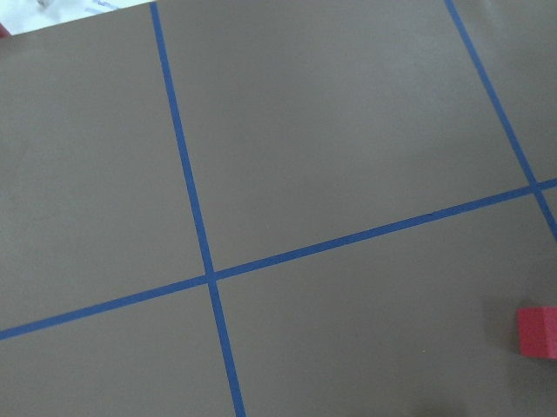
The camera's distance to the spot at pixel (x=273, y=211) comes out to 488 mm.
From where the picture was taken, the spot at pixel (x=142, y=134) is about 520 mm away.
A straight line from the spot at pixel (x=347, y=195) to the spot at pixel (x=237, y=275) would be 163 mm long.
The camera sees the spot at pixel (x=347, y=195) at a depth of 491 mm.
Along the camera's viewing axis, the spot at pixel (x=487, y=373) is 433 mm out.
